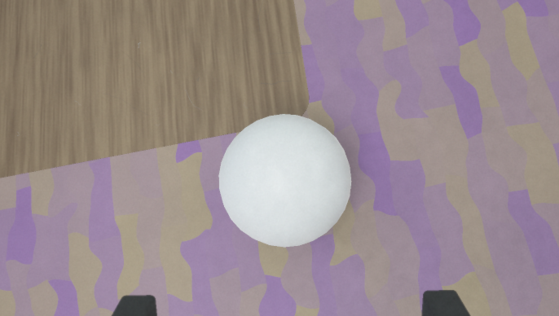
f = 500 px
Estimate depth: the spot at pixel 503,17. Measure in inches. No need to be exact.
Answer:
11 inches.
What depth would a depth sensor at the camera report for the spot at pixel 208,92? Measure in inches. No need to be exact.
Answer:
12 inches.
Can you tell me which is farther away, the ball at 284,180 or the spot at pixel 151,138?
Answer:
The spot at pixel 151,138.
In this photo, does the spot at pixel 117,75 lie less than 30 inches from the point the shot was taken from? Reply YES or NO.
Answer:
YES.
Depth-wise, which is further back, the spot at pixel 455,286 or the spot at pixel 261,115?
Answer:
The spot at pixel 261,115.
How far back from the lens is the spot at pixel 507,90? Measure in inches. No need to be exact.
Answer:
11 inches.
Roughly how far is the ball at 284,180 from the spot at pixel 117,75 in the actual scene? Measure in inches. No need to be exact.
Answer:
7 inches.
